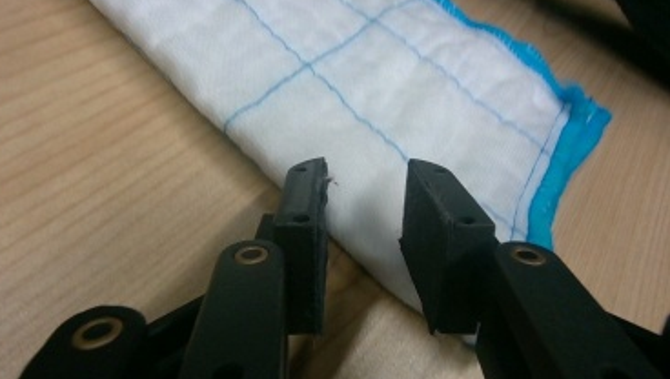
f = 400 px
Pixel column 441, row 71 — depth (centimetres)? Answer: The camera is 15.9 centimetres from pixel column 441, row 71.
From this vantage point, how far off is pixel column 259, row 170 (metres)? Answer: Estimated at 0.120 metres.
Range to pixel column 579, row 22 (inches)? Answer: Its depth is about 8.8 inches.
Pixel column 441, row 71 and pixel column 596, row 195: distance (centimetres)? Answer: I'd say 7.7 centimetres.
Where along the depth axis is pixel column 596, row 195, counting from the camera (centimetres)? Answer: Maybe 15.4 centimetres.
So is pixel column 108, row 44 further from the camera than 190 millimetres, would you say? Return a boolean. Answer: False
